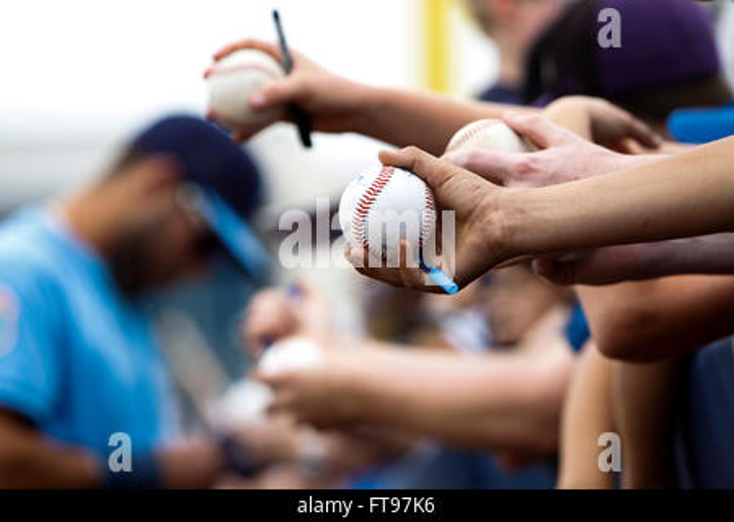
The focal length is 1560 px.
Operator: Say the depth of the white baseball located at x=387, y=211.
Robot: Approx. 1.18 m.
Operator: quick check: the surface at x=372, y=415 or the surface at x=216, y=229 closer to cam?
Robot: The surface at x=372, y=415.
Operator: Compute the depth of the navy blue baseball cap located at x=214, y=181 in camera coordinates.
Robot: Approx. 2.28 m.
